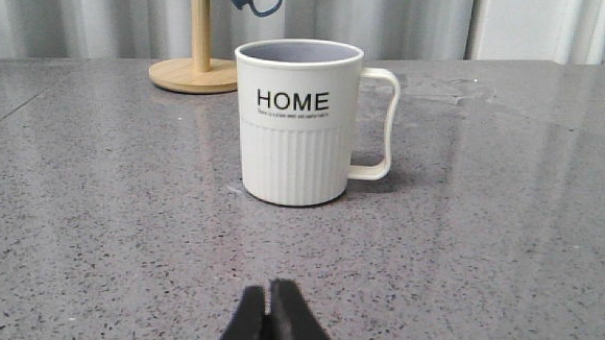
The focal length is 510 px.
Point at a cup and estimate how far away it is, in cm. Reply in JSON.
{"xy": [297, 82], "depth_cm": 30.1}
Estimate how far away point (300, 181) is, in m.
0.33
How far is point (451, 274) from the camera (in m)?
0.28
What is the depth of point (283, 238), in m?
0.31
